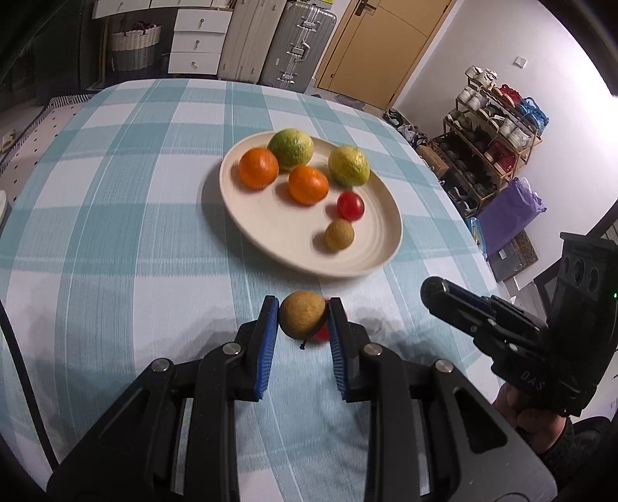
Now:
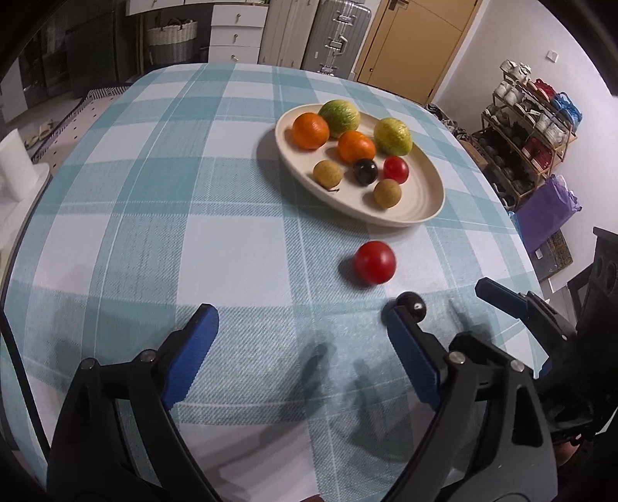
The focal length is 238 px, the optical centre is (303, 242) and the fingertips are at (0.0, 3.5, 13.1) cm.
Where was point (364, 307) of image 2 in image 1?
[316, 363]
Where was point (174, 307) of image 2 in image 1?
[133, 375]
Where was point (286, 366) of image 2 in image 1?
[243, 424]
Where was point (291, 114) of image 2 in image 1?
[239, 147]
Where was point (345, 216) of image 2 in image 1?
[294, 270]
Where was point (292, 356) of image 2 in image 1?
[246, 414]
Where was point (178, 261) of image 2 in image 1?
[130, 330]
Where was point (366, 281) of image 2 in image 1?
[318, 337]
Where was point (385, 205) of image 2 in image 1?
[338, 249]
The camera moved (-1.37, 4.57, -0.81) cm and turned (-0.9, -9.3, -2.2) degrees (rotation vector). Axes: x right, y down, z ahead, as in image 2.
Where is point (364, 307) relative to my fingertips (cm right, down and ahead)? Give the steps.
Same point in image 1: (316, 363)
Lens distortion: too large to triangulate
Estimated depth ~ 18.7 cm
Right of the camera ~ 5.0 cm
Down from the camera ~ 5.4 cm
Offset = (right, down, depth) - fingertips = (5.0, 5.4, 18.7) - (0.0, 3.5, 13.1) = (5.0, 1.9, 5.6) cm
Between the fingers? no
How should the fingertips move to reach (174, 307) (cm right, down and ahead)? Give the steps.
Same point in image 1: (133, 375)
Lens distortion: too large to triangulate
Estimated depth ~ 15.0 cm
Right of the camera ~ -9.4 cm
Down from the camera ~ 4.8 cm
Offset = (right, down, depth) - fingertips = (-9.4, 4.8, 15.0) - (0.0, 3.5, 13.1) = (-9.4, 1.3, 1.9) cm
Between the fingers? no
